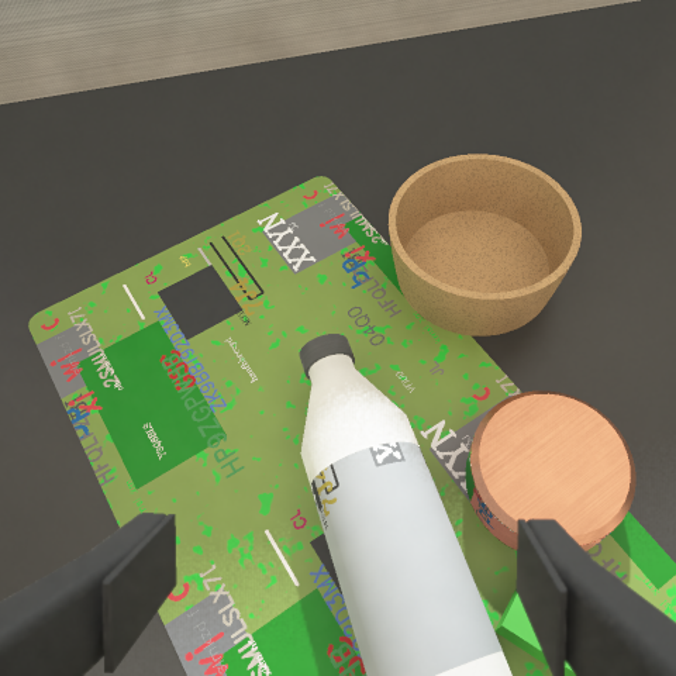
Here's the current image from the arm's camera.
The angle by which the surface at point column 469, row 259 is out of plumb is 90°.
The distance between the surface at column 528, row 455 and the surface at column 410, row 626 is 4.3 inches.
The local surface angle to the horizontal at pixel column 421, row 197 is 83°.
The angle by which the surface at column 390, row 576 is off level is 15°.
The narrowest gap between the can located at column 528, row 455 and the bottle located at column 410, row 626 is 0.8 inches.
